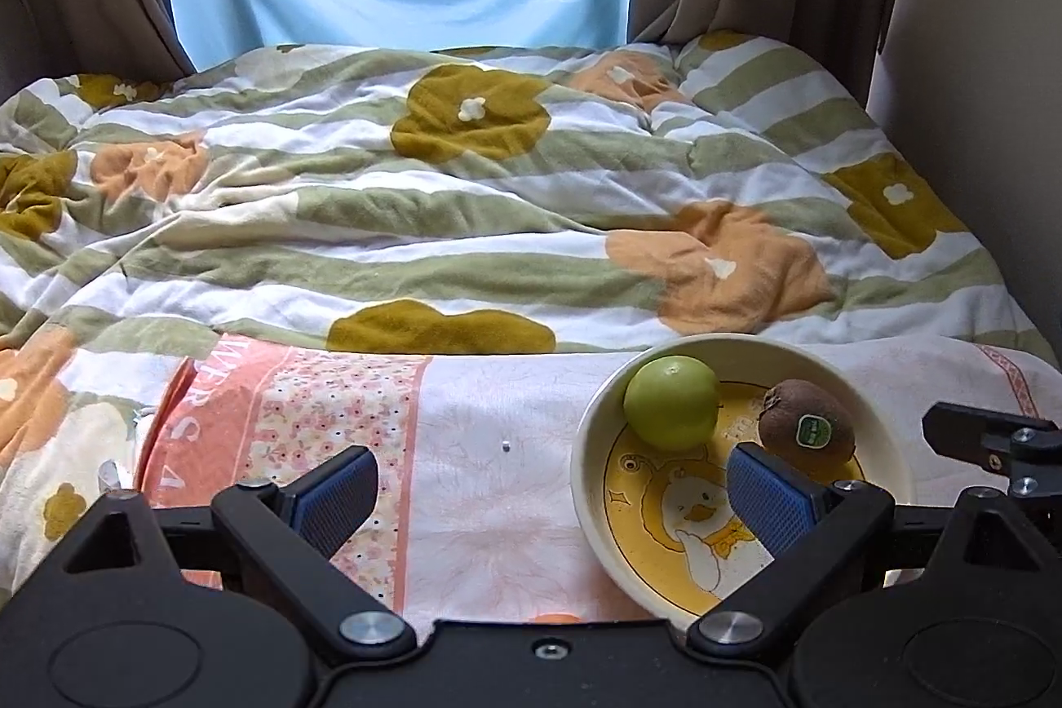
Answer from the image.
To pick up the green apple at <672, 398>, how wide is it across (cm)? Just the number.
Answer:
5.3
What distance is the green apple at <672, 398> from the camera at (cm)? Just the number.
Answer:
32.5
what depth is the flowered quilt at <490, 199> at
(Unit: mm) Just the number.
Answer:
814
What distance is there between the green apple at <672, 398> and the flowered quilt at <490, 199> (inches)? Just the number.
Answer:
21.6
